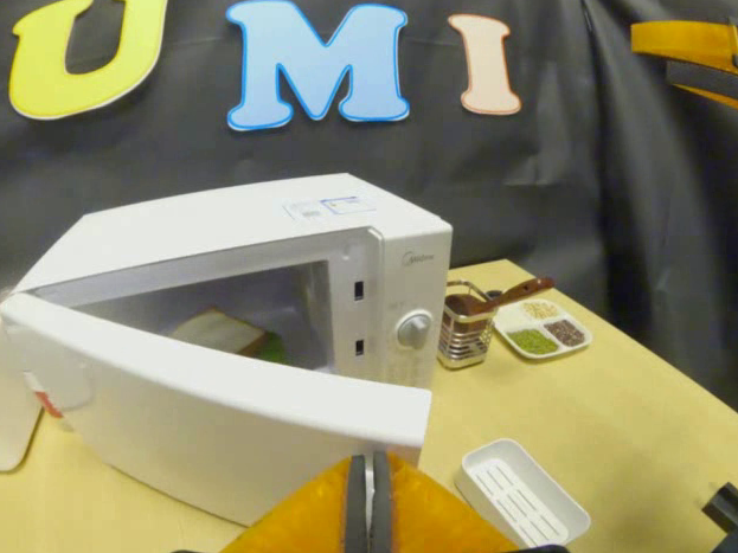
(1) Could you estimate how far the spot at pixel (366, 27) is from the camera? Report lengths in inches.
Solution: Somewhere near 23.2 in.
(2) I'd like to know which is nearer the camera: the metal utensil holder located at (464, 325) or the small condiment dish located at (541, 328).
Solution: The metal utensil holder, it seems.
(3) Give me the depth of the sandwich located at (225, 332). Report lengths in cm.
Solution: Around 47.4 cm.
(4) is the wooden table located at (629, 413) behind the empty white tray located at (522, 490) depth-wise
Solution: Yes.
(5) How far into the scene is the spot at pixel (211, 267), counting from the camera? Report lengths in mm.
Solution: About 315 mm.
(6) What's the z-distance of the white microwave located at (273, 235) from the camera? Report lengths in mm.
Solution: The depth is 338 mm.
